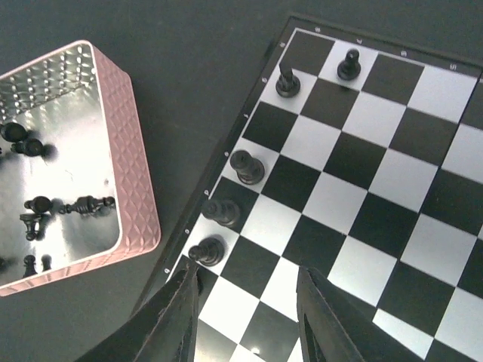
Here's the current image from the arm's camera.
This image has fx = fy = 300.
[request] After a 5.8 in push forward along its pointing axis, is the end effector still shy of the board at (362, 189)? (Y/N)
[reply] N
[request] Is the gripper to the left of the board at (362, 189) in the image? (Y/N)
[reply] Y
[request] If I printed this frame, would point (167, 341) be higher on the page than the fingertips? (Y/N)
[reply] N
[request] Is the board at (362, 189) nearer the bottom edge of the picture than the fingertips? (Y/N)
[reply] N
